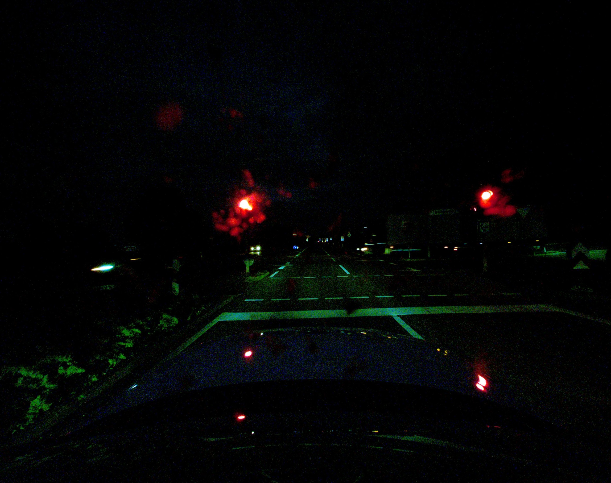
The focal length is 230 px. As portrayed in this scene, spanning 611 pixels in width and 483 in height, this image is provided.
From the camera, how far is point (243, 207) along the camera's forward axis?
10499 millimetres

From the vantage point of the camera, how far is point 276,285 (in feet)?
26.7

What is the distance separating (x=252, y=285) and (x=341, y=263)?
857cm

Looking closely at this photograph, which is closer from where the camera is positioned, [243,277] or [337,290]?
[337,290]

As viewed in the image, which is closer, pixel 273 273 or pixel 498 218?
pixel 273 273

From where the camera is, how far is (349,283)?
821 centimetres

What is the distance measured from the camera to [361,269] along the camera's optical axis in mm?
12350

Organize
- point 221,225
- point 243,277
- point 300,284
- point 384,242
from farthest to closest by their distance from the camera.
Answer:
point 221,225, point 384,242, point 243,277, point 300,284

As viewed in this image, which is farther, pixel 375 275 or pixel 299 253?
pixel 299 253

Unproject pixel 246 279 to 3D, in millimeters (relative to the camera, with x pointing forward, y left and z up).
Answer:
(9142, 2514, -1562)

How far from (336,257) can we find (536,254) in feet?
50.0

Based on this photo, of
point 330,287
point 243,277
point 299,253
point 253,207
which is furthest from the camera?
point 299,253

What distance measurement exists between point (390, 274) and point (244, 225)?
714cm

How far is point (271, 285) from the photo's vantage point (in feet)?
27.1

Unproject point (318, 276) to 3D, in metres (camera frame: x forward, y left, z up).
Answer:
(10.02, -0.36, -1.58)

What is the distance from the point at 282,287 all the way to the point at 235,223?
4.63 m

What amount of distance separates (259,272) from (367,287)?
5.34 meters

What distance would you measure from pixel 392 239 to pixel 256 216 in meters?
15.0

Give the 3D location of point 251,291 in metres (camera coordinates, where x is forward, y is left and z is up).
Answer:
(7.29, 1.86, -1.61)

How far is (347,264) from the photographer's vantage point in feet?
49.7

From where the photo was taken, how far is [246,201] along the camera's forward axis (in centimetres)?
1055

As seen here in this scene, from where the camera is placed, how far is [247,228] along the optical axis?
35.8 feet

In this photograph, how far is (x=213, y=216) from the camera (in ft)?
116
